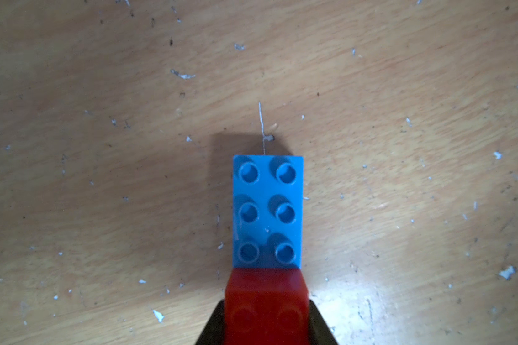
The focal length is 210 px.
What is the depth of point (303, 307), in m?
0.075
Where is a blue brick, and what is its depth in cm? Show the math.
Pixel: (267, 176)
Edges: (233, 211), (302, 212)
Size in pixels = √((302 - 233)² + (212 - 211)²) = 69 px
Physical size ≈ 3.0 cm
Depth = focal length · physical size / size in pixels = 210 · 3.0 / 69 = 9.1 cm
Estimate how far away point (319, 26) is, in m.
0.103
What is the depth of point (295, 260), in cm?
9.1
